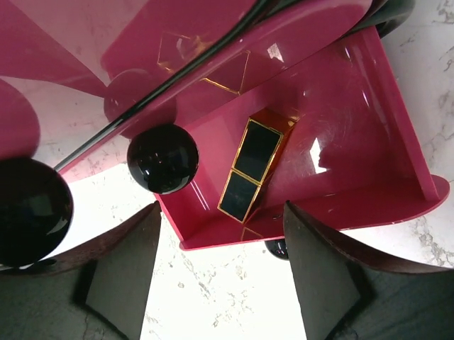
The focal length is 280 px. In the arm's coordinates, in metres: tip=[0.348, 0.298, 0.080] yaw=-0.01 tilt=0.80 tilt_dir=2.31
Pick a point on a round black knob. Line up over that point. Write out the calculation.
Round black knob: pixel (163, 155)
Spot straight below the gripper: (252, 190)
Error right in the picture ≈ -0.002 m
Error up in the picture ≈ 0.037 m
Picture right, in the arm's axes = (cos(yaw), sin(yaw)) = (cos(-0.01), sin(-0.01)) = (1.000, -0.010)
Picture up, in the arm's axes = (-sin(yaw), cos(yaw)) = (0.010, 1.000)
Move = error right · picture right + error up · picture up = -0.002 · (1.000, -0.010) + 0.037 · (0.010, 1.000) = (-0.002, 0.037) m
Goal = tip + move = (0.348, 0.298) + (-0.002, 0.037) = (0.346, 0.335) m
Length of the move = √((-0.002)² + 0.037²) = 0.037 m
Lined up to begin with (within 0.02 m)? 0.037 ≥ 0.02, so no
